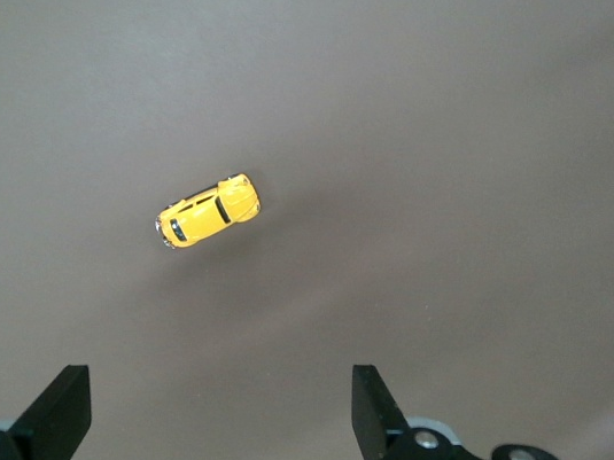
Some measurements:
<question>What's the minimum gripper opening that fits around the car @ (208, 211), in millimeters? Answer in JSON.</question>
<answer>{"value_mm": 44}</answer>
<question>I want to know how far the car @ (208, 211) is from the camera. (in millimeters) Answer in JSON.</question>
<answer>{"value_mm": 443}</answer>
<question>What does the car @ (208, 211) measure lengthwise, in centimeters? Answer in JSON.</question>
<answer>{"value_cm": 11.0}</answer>
